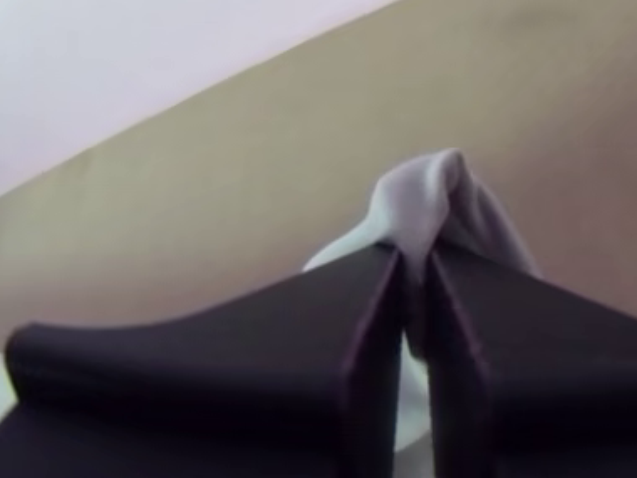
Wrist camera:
Range to the spot at pixel (133, 220)?
297 mm
Range to the spot at pixel (545, 470)?
39 mm
Range to the spot at pixel (15, 190)?
428 mm
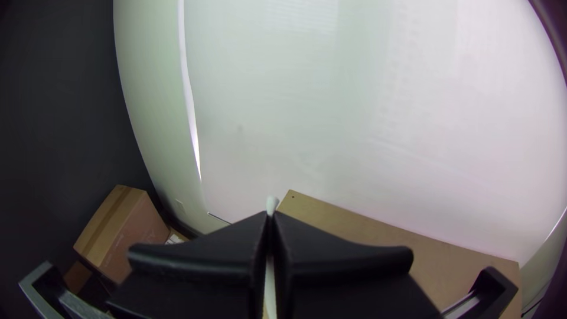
Range to the spot at pixel (349, 146)?
496 mm
Range to the spot at pixel (313, 117)?
500 mm
Range to the spot at pixel (419, 215)?
487 mm
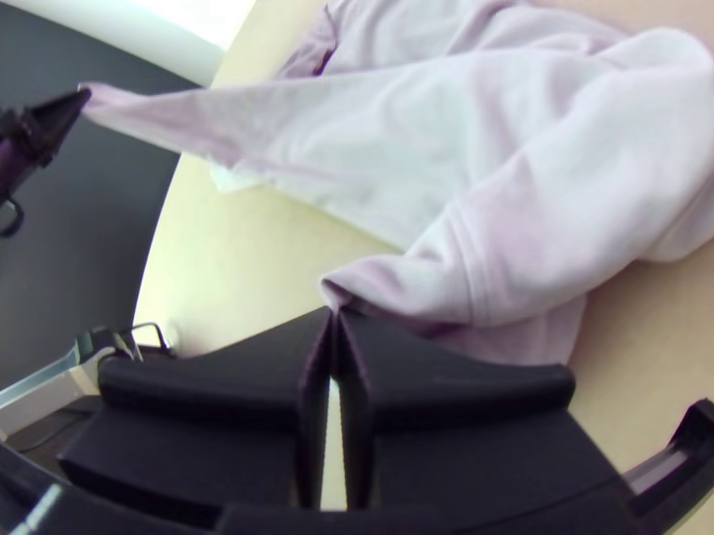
Range to the spot at pixel (265, 267)?
312 mm
Range to the spot at pixel (278, 267)?
298 mm
Range to the spot at pixel (399, 60)?
227 mm
